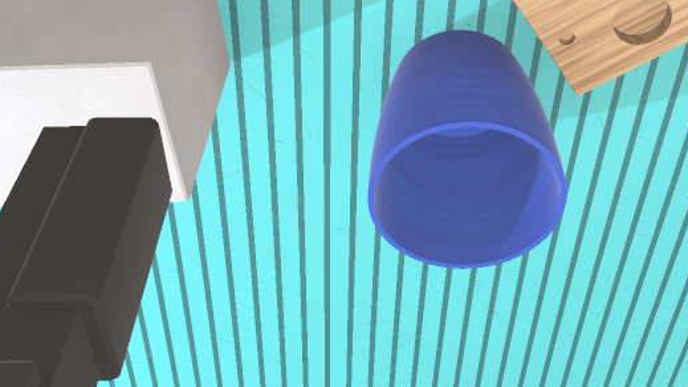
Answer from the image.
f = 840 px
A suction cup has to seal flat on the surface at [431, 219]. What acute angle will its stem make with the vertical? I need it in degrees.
86
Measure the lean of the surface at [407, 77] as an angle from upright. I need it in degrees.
8
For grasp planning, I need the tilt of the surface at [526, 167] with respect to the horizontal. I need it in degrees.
83
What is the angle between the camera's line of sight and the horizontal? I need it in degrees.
47
